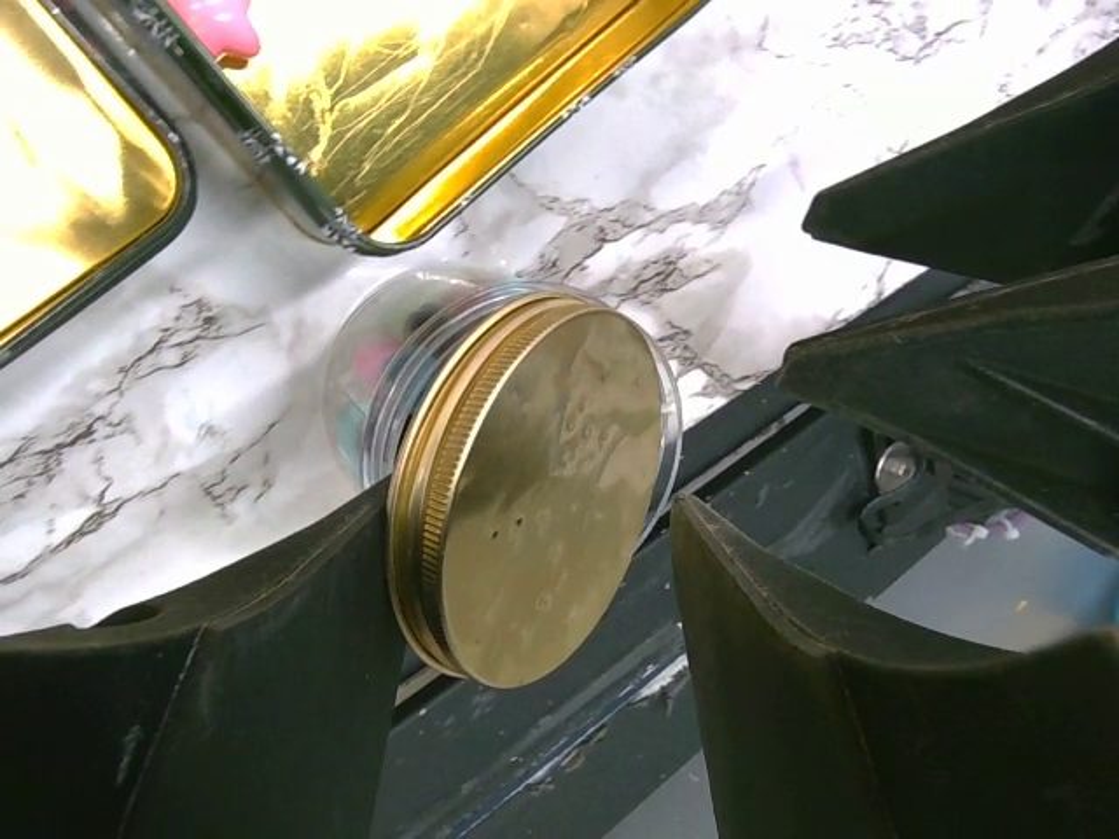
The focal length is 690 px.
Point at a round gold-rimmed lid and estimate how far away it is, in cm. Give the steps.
Pixel: (530, 453)
Endpoints: (459, 676), (584, 301)
Size in the image = √((584 − 459)² + (676 − 301)²) = 395 px
Physical size ≈ 7.7 cm
Distance from the camera = focal length × physical size / size in the image = 690 × 7.7 / 395 = 13.5 cm
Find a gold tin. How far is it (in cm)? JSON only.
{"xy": [95, 175], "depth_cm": 15.1}
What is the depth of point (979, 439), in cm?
14.4
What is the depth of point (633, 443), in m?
0.16
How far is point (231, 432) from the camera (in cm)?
18.6
